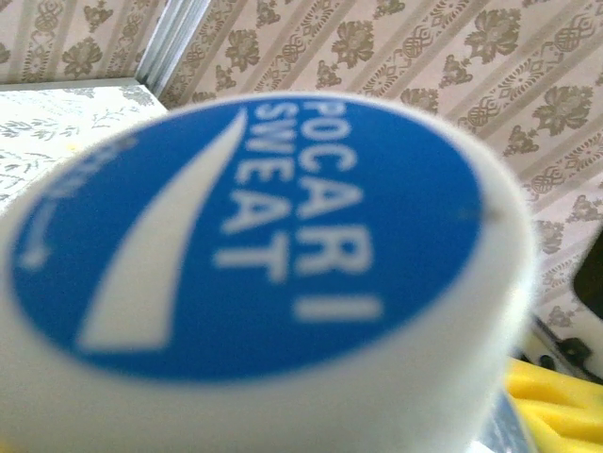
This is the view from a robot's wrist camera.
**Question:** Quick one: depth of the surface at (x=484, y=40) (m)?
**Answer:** about 0.500 metres

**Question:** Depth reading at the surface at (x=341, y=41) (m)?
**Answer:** about 0.562 metres

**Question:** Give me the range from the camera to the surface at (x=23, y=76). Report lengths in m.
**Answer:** about 0.502 metres

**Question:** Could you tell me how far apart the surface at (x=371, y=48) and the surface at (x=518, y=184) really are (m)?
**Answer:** about 0.304 metres

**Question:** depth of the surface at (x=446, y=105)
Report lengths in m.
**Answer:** about 0.548 metres

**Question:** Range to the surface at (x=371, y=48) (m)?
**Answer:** about 0.551 metres

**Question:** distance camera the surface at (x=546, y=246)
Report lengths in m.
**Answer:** about 0.577 metres

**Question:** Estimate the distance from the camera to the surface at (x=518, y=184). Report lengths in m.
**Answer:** about 0.555 metres

